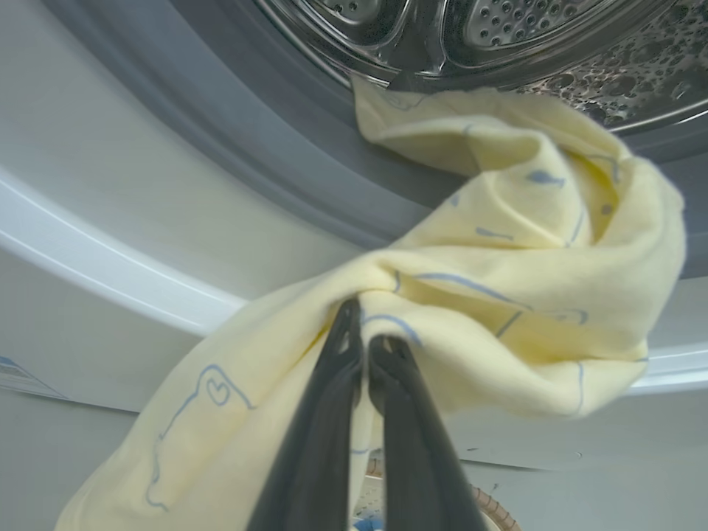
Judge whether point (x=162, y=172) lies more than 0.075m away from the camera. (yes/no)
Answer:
Yes.
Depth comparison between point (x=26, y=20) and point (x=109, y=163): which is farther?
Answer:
point (x=109, y=163)
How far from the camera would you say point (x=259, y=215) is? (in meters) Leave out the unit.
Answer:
0.120
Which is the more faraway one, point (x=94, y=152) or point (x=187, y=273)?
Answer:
point (x=187, y=273)
